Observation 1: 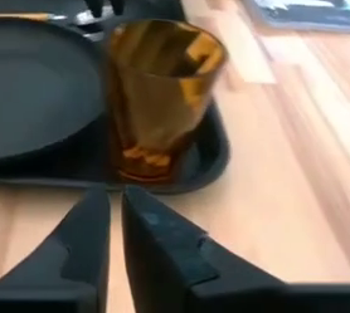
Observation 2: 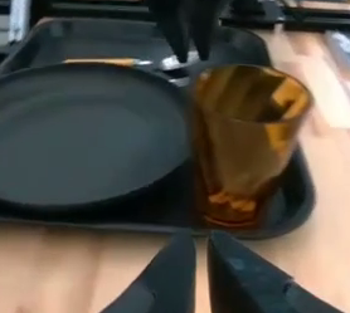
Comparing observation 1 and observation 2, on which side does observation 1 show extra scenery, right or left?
Right
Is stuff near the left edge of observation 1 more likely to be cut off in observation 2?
No
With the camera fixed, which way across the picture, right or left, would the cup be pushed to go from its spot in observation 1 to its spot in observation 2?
Right
